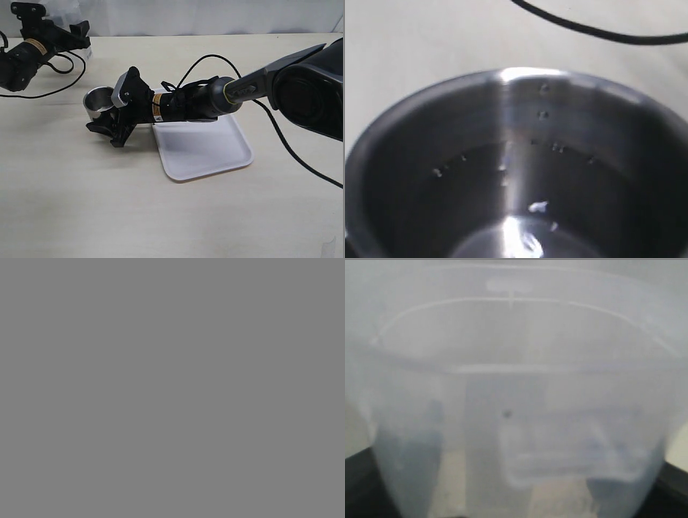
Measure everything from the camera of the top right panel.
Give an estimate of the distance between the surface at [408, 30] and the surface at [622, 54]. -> Approximately 0.21 m.
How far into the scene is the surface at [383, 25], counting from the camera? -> Approximately 0.36 m.
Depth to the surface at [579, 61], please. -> Approximately 0.32 m.
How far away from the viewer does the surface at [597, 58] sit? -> Approximately 0.32 m.
